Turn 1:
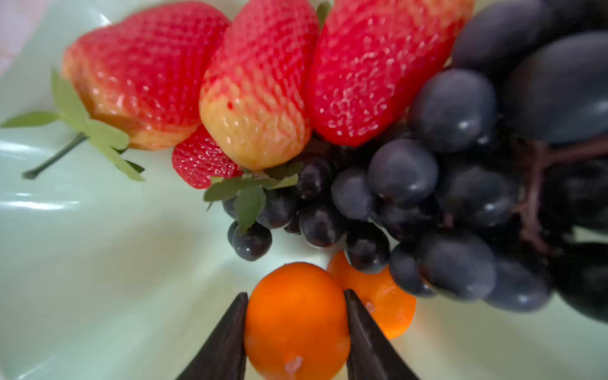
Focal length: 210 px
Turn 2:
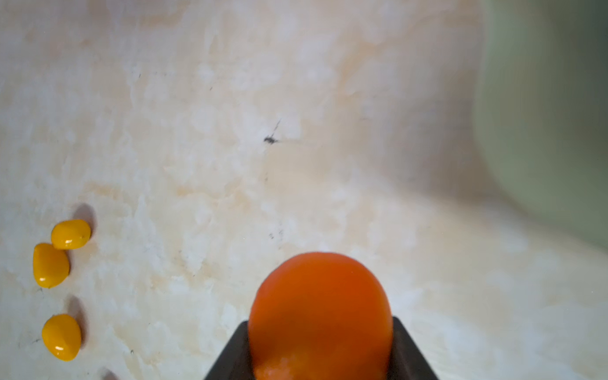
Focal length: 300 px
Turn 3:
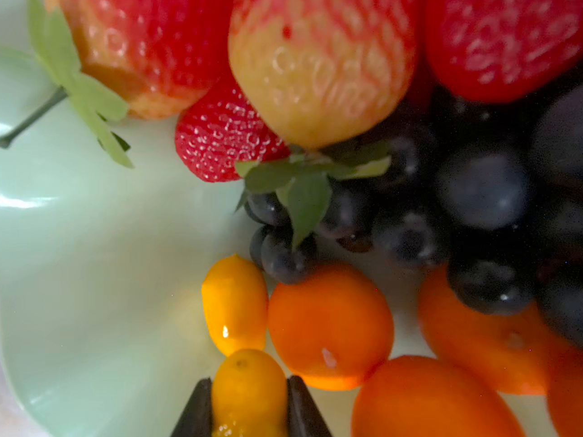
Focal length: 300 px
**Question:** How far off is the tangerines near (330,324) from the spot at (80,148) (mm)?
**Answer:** Around 93 mm.

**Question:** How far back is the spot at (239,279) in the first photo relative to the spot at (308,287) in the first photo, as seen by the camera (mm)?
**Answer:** Around 47 mm.

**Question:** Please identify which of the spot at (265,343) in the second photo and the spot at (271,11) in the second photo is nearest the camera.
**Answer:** The spot at (265,343) in the second photo.

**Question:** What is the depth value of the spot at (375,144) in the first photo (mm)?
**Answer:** Around 78 mm.

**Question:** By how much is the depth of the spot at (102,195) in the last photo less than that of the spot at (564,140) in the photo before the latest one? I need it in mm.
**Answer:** 30 mm.

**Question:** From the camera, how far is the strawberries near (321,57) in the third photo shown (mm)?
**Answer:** Around 58 mm.

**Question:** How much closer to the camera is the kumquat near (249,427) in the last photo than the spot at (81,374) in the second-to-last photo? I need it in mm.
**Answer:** 217 mm.

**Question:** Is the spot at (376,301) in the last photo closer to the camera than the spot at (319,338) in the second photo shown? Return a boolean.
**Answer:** False

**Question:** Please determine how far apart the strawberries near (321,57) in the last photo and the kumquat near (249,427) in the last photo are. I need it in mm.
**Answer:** Around 83 mm.

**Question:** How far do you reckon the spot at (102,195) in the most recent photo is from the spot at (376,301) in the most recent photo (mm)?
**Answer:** Around 98 mm.

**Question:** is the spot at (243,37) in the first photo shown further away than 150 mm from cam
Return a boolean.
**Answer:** False

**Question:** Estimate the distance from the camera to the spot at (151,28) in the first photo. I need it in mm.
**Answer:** Around 66 mm.

